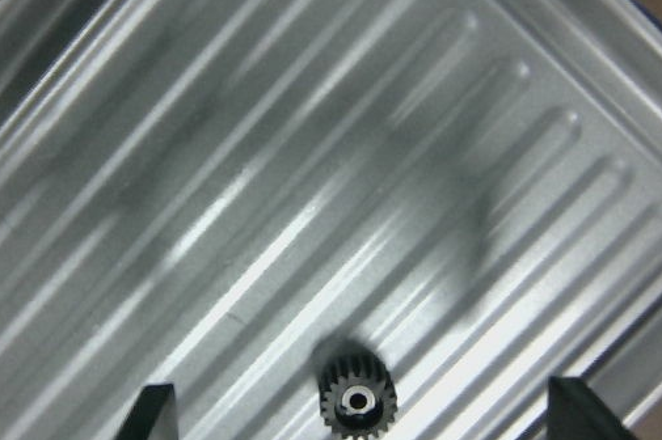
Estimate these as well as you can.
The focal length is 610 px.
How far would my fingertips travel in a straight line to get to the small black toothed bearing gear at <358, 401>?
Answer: 8 millimetres.
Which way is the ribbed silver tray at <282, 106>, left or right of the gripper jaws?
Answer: Left.
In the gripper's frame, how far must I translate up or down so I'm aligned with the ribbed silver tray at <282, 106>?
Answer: Up 77 millimetres.
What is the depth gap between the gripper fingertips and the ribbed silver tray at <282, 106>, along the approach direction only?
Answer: 10 millimetres.
